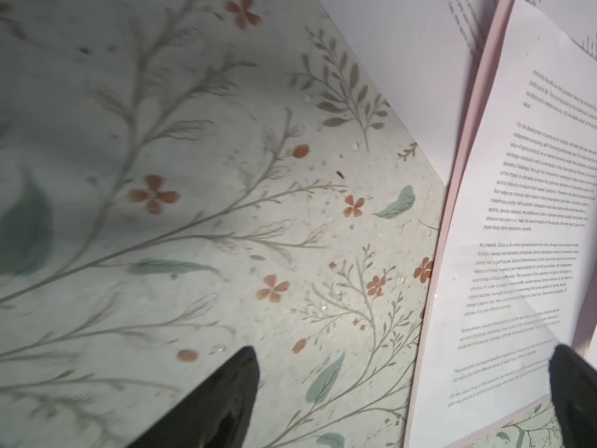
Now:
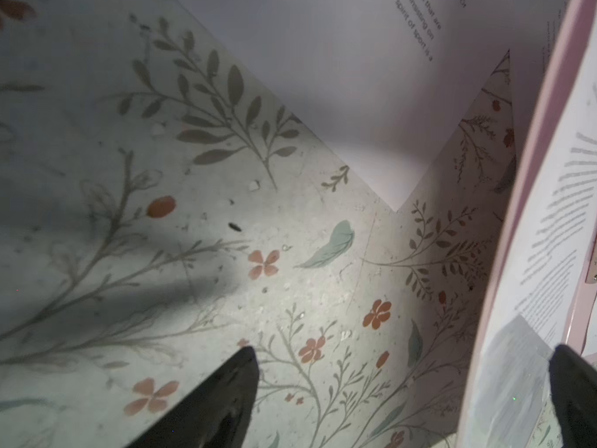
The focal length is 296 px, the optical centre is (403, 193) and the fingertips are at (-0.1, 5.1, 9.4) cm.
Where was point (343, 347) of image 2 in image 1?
[397, 291]
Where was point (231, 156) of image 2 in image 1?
[345, 123]
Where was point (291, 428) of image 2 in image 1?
[354, 350]
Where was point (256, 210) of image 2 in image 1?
[354, 165]
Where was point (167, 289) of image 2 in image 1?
[294, 210]
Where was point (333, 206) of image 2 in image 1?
[403, 173]
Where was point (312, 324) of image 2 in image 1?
[378, 264]
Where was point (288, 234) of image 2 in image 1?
[371, 187]
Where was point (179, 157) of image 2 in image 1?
[316, 119]
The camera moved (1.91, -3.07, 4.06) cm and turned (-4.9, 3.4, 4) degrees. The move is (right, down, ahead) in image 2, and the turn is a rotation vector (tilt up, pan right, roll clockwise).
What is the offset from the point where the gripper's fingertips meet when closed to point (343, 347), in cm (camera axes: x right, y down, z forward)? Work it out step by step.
Match in image 1: (397, 291)
Lens distortion: small
Without the rotation = (397, 291) rotated by (4.9, -3.4, -4) degrees = (386, 265)
Parallax in y = 265 - 347 = -82 px
Pixels from centre = 265 - 193 = 72 px
Depth = (focal length * move down - pixels from centre * move ahead) / parallax = (296 * (-3.07) - 72 * 4.06) / (-82) = (-908.72 - 292.32) / (-82) = -1201.04 / (-82) = 14.6 cm
Right of the camera ≈ -2.9 cm
Down from the camera ≈ 7.1 cm
Offset = (right, down, depth) - fingertips = (-2.9, 7.1, 14.6) - (-0.1, 5.1, 9.4) = (-2.8, 2.0, 5.2) cm
Between the fingers? no
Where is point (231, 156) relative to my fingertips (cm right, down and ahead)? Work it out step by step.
Match in image 1: (345, 123)
Lens distortion: small
Without the rotation = (345, 123) rotated by (4.9, -3.4, -4) degrees = (319, 100)
Parallax in x = 319 - 231 = 88 px
Pixels from centre = 319 - 403 = -84 px
Depth = (focal length * move right - pixels from centre * move ahead) / parallax = (296 * 1.91 - (-84) * 4.06) / 88 = (565.36 - (-341.04)) / 88 = 906.4 / 88 = 10.3 cm
Right of the camera = (x - centre x) * depth / focal length = (231 - 403) * 10.3 / 296 = -6.0 cm
Down from the camera = (y - centre y) * depth / focal length = (156 - 193) * 10.3 / 296 = -1.3 cm
Offset = (right, down, depth) - fingertips = (-6.0, -1.3, 10.3) - (-0.1, 5.1, 9.4) = (-5.9, -6.4, 0.9) cm
Between the fingers? no
